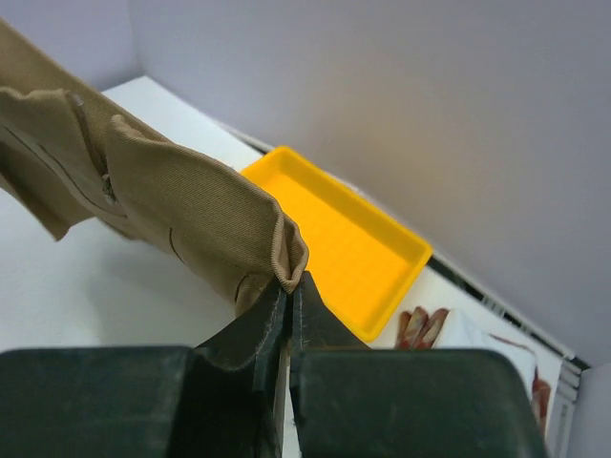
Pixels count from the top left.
Q: Not the pixel distance, the real one: how far is the point at (35, 427) from the shallow yellow plastic tray at (355, 250)? In millimetres, please.
A: 717mm
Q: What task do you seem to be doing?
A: You seem to be lifting or moving a piece of brown fabric, perhaps to fold it or put it away.
Q: The shallow yellow plastic tray at (355, 250) is less than 400mm from camera, true? Answer yes or no.
A: no
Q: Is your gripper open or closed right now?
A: Closed on some fabric
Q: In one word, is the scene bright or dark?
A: Bright
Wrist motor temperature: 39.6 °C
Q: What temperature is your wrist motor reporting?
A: The wrist motor is reporting 39.6 °C.
